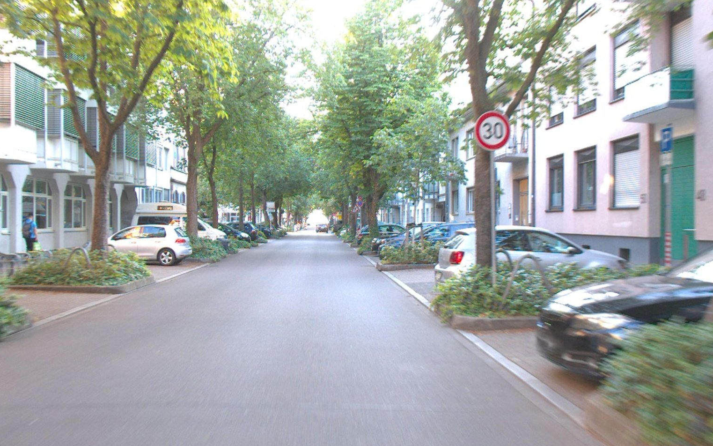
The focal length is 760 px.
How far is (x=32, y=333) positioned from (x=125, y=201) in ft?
119

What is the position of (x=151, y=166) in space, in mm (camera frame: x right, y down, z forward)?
(-12101, -3208, 44274)

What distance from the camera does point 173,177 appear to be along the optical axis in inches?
2212

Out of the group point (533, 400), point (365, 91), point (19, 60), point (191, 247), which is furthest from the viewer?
point (365, 91)

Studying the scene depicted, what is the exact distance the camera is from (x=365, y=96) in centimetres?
3773

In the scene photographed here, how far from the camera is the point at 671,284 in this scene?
701 cm

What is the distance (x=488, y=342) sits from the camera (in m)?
10.2

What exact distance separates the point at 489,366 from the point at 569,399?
167cm

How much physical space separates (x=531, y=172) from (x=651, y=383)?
26.9 metres

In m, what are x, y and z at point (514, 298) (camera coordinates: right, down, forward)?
(2.55, 1.16, 12.30)

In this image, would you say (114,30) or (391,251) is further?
(391,251)

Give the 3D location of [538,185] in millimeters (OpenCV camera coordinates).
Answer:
(7250, -1415, 30318)

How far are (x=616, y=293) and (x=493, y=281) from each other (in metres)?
5.18

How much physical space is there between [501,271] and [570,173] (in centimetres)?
1473

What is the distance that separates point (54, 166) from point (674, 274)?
2565 centimetres

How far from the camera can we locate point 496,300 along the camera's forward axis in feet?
38.5

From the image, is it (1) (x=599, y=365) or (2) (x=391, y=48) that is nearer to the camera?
(1) (x=599, y=365)

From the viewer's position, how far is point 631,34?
1430 cm

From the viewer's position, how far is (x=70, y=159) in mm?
29746

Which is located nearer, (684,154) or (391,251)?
(684,154)

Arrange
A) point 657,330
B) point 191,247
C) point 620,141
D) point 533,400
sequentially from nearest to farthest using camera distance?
point 657,330 < point 533,400 < point 620,141 < point 191,247

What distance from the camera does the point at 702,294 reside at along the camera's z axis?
22.2ft

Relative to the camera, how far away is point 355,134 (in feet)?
129
